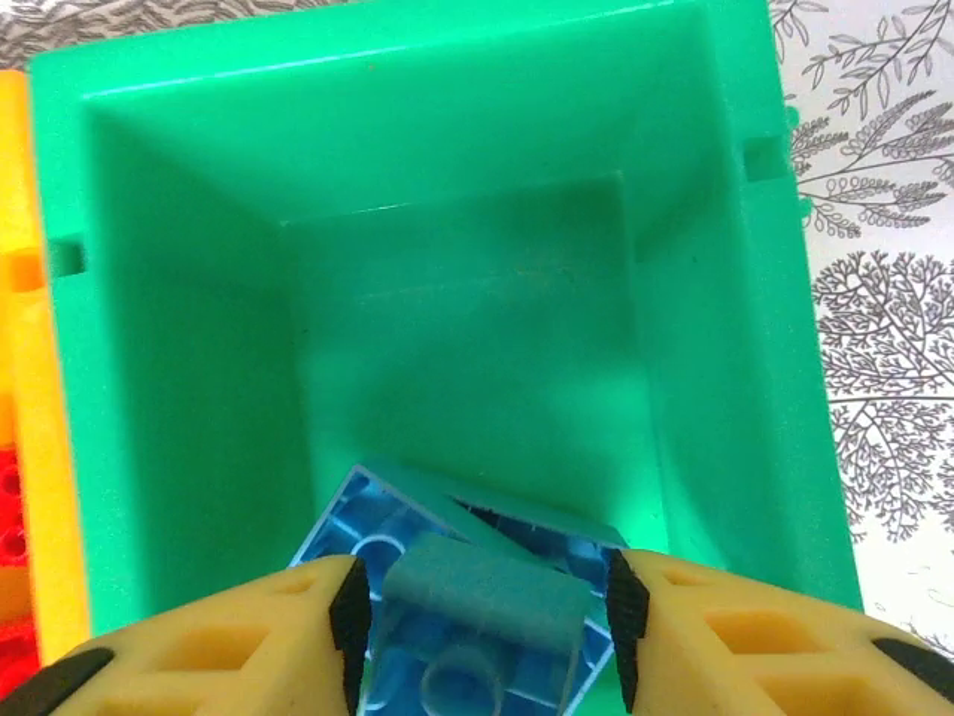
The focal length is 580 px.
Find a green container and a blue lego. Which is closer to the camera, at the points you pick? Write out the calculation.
Green container: at (479, 242), depth ≈ 16.6 cm
Blue lego: at (468, 642), depth ≈ 9.3 cm
Depths: 9.3 < 16.6
Closer: blue lego
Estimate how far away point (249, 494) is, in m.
0.131
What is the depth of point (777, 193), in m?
0.087
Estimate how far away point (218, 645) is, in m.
0.071
